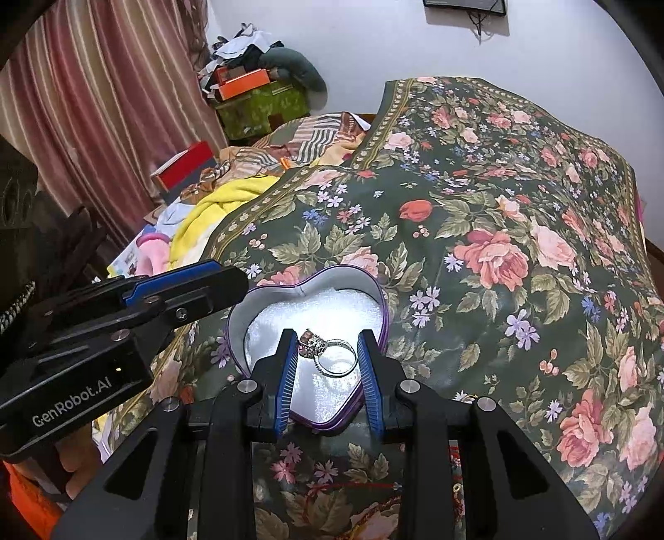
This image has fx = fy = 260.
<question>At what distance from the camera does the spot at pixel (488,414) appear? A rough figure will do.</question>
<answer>2 inches</answer>
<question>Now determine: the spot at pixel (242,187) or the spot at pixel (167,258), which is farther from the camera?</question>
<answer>the spot at pixel (167,258)</answer>
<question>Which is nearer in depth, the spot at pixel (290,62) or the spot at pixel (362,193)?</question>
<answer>the spot at pixel (362,193)</answer>
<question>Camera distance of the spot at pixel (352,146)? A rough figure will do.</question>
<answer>21 inches</answer>
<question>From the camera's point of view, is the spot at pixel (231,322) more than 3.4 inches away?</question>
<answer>yes</answer>
